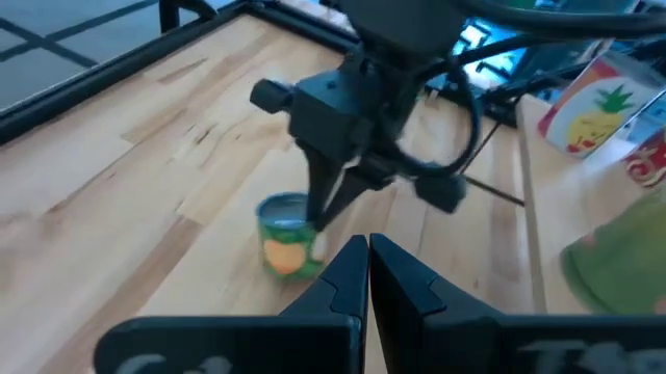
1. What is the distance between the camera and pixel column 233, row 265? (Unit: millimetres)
Roughly 330 millimetres from the viewpoint.
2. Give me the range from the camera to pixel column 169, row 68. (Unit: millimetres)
Its depth is about 503 millimetres.
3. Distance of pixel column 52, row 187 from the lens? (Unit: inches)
About 13.1 inches from the camera.
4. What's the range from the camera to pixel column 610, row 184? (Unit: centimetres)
It's 33.0 centimetres away.
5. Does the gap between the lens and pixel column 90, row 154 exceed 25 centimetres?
yes
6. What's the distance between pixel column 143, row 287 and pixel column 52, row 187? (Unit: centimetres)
They're about 14.7 centimetres apart.
